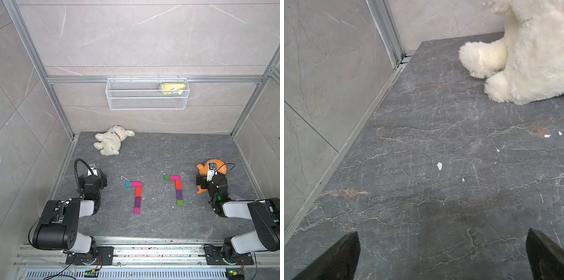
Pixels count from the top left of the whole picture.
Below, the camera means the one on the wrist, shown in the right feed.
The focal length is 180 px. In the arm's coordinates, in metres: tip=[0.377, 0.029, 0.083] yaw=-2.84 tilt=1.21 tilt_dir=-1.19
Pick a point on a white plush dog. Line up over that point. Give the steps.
White plush dog: pixel (542, 52)
Going straight down, the gripper lands at: (459, 267)
Gap right in the image ≈ 0.106 m
Gap up in the image ≈ 0.160 m
Image right, in the arm's axes = (cos(yaw), sin(yaw)) = (cos(-2.84), sin(-2.84)) = (-0.955, -0.297)
Image up, in the arm's axes = (-sin(yaw), cos(yaw)) = (0.297, -0.955)
Move = gap right × image right + gap up × image up = 0.106 × (-0.955, -0.297) + 0.160 × (0.297, -0.955) = (-0.054, -0.184) m
New position = tip + move = (0.377, 0.029) + (-0.054, -0.184) = (0.323, -0.155) m
Distance to move = √((-0.054)² + (-0.184)²) = 0.192 m
Lined up before moving (within 0.02 m)? 0.192 ≥ 0.02, so no
